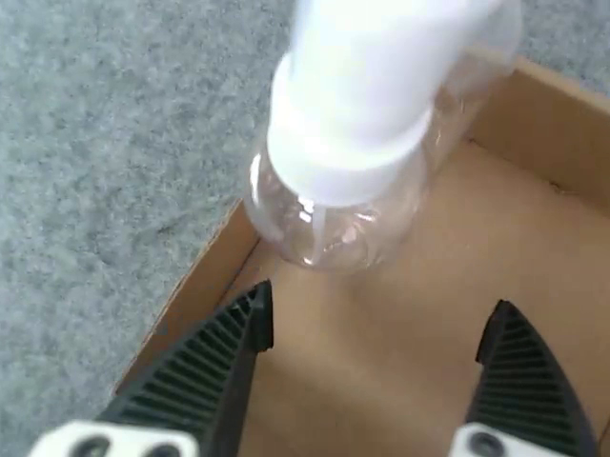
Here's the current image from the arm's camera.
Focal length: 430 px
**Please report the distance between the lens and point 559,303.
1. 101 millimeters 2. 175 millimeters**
2

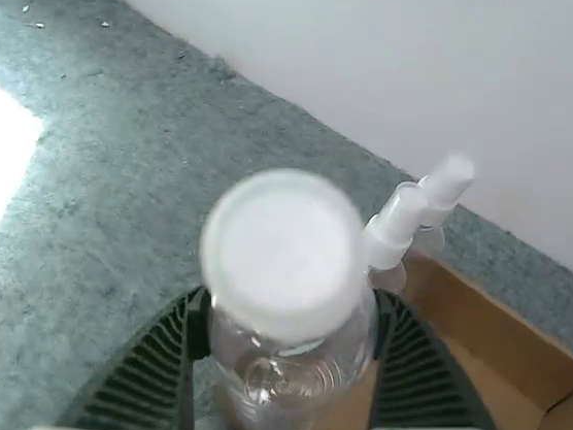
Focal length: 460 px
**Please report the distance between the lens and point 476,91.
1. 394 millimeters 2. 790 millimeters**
1

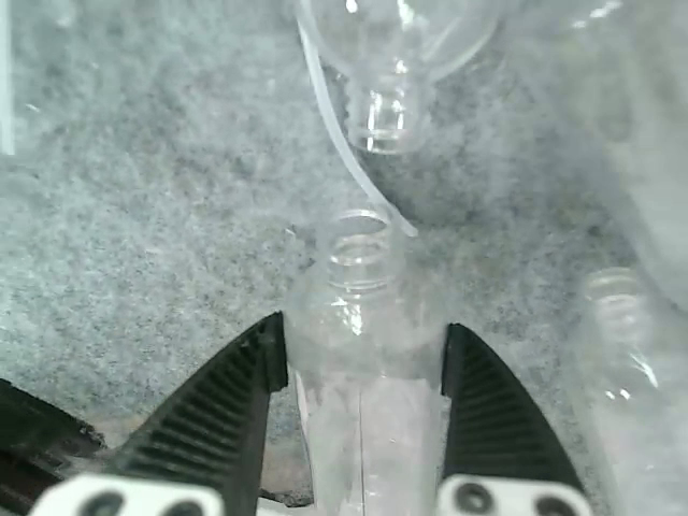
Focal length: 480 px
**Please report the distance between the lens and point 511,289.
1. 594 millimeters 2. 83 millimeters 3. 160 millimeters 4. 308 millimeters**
3

